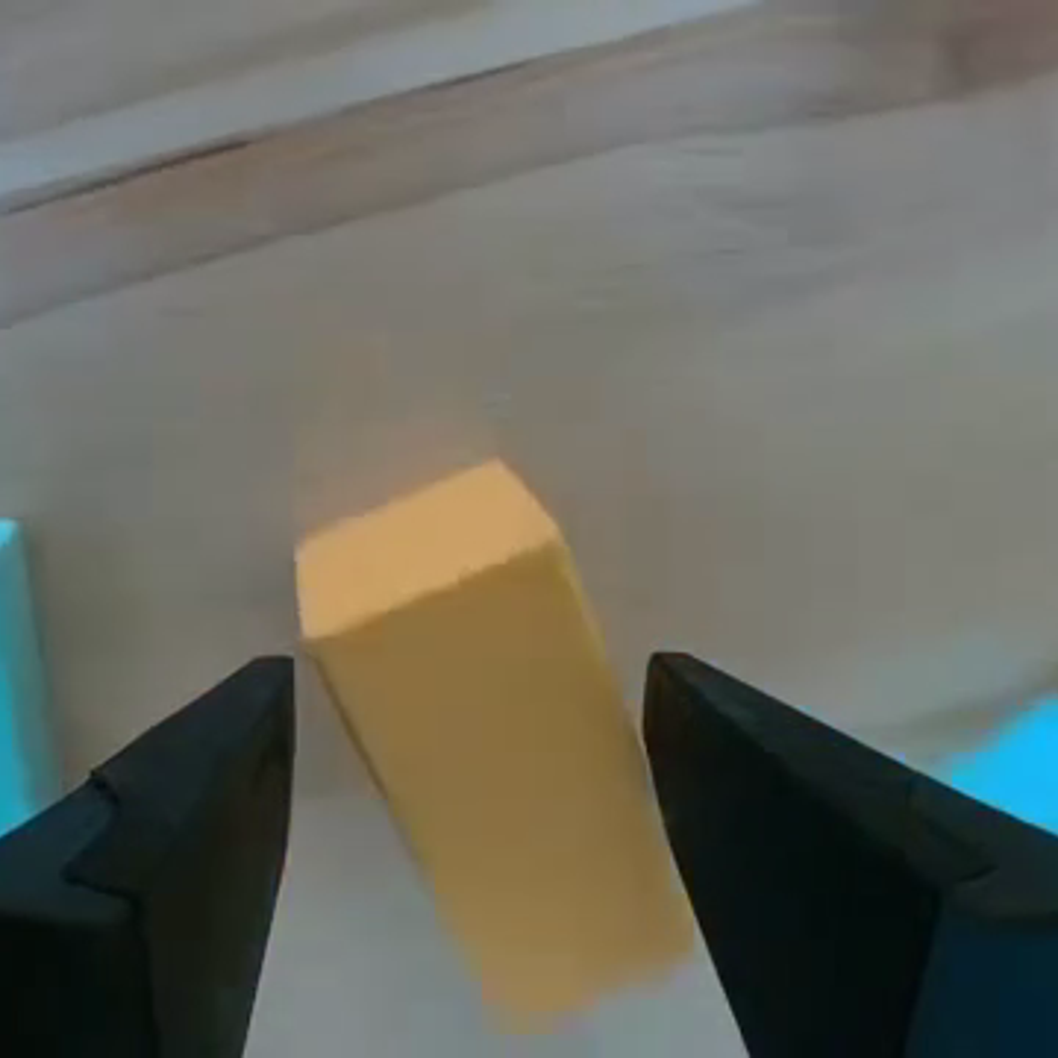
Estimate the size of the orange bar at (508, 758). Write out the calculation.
Real size ≈ 6.5 cm
Edges: (393, 499), (610, 988)
Apparent size = sqrt((610 - 393)^2 + (988 - 499)^2) = 535 px
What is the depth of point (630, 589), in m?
0.136
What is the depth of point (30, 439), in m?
0.117
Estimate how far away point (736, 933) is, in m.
0.084
